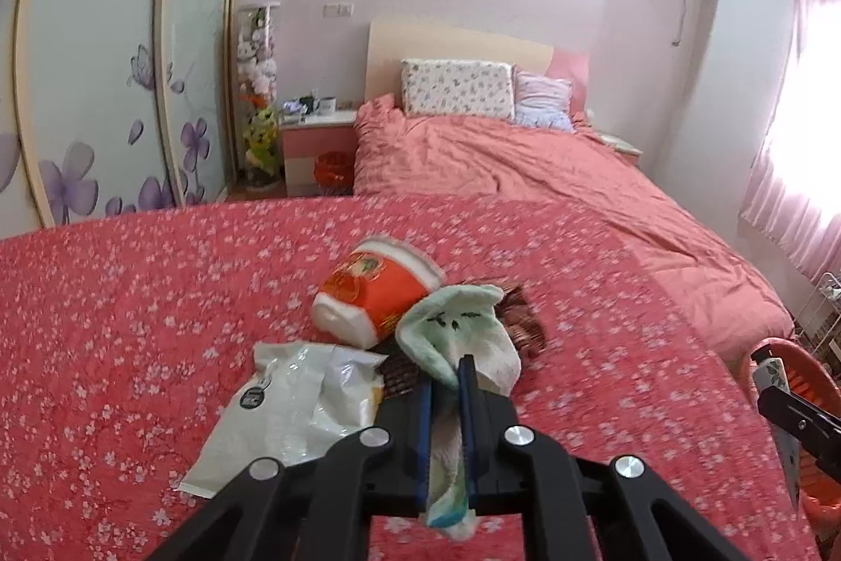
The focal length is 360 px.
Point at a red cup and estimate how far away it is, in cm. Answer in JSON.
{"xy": [372, 293], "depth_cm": 24.1}
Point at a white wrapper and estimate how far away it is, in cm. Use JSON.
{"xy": [299, 407], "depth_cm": 16.9}
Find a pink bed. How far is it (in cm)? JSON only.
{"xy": [536, 165], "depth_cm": 140.1}
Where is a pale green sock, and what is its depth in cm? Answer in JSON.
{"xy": [465, 339], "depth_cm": 14.5}
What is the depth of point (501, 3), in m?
1.68
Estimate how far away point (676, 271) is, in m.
0.88
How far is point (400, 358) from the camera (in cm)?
23.0
